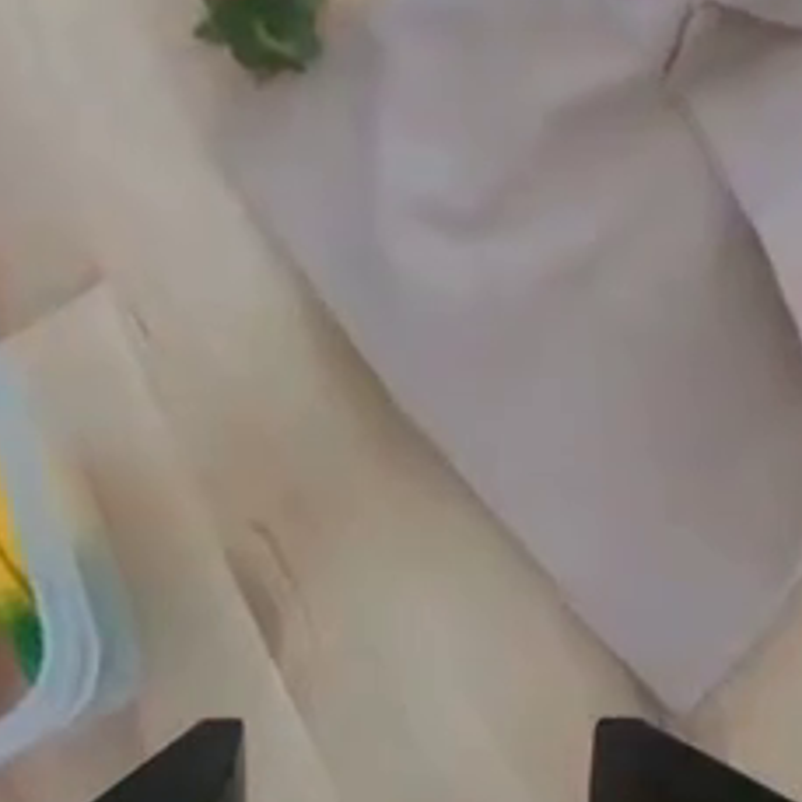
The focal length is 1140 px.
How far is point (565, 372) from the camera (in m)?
0.313
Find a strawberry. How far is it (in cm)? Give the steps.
Pixel: (260, 1)
Edges: (203, 3), (322, 11)
Apparent span = √((322 − 203)² + (11 − 3)²) = 119 px
Real span ≈ 3.6 cm
Distance from the camera = focal length × real span / apparent span = 1140 × 3.6 / 119 = 34.5 cm
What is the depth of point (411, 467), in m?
0.323
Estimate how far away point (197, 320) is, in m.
0.346
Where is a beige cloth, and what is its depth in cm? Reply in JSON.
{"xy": [688, 316], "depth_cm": 30.8}
